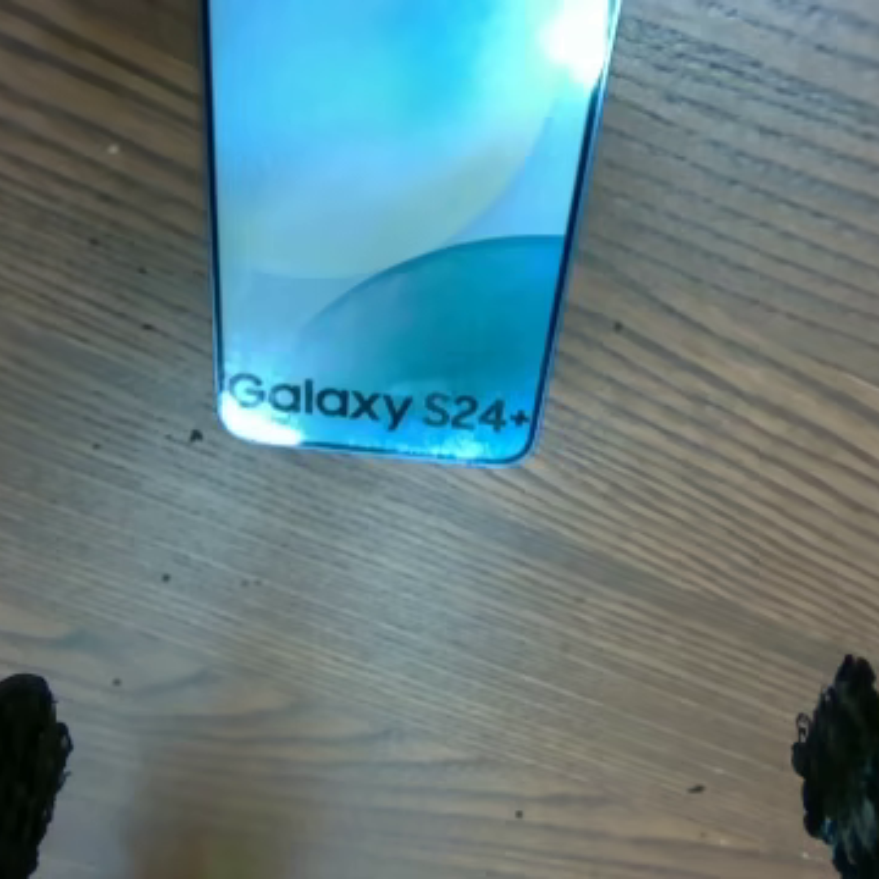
Looking down the gripper's axis, the fingertips are behind the phone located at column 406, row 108 by 9.1 cm.
To center the phone on the tool axis, the gripper moves 0.7 cm left and 6.3 cm up.
